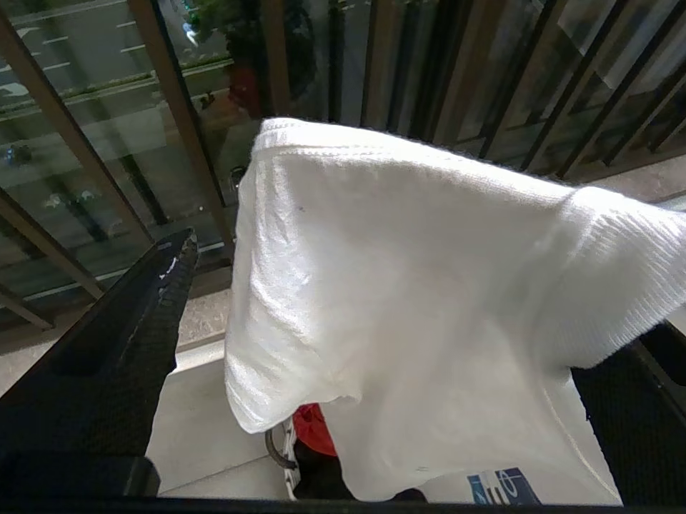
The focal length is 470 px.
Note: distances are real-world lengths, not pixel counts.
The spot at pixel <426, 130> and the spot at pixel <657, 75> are 19.5 inches apart.
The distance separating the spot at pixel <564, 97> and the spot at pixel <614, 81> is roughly 4.8 inches.
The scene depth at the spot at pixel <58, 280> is 33.6 inches.
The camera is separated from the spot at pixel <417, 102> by 30.3 inches.
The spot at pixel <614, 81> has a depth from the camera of 34.6 inches.
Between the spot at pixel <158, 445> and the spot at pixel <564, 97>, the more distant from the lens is the spot at pixel <158, 445>.
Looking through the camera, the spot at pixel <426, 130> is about 31.3 inches away.
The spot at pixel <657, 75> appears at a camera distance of 36.0 inches.
